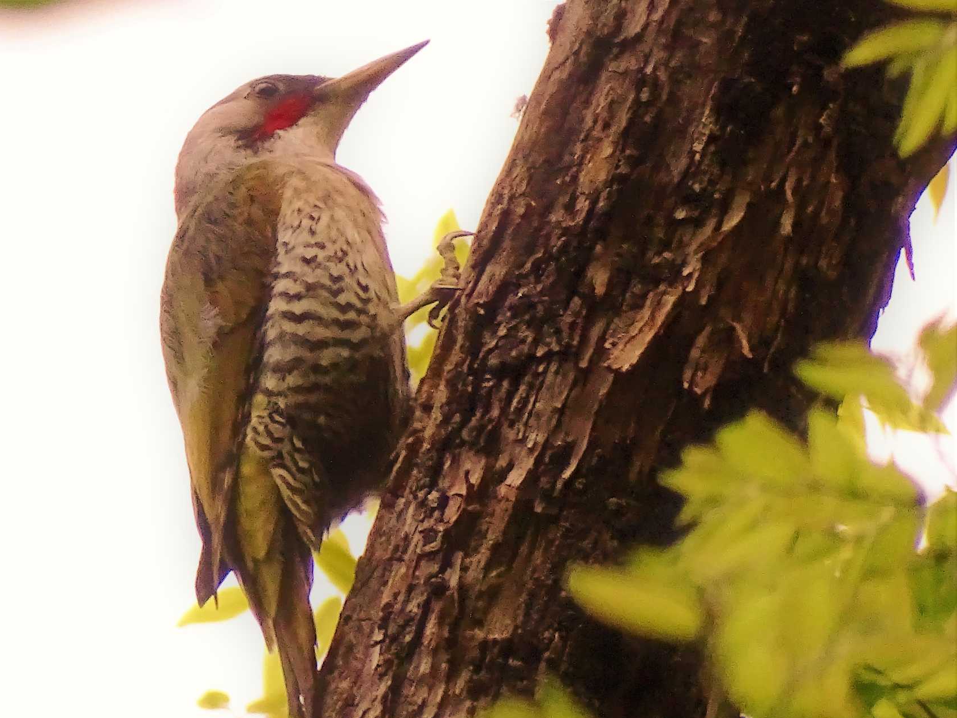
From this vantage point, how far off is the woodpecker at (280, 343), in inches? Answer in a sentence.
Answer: The distance from the camera to the woodpecker at (280, 343) is 24.1 in.
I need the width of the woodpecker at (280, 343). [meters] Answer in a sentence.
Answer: The span of the woodpecker at (280, 343) from edge to edge is 0.094 m.
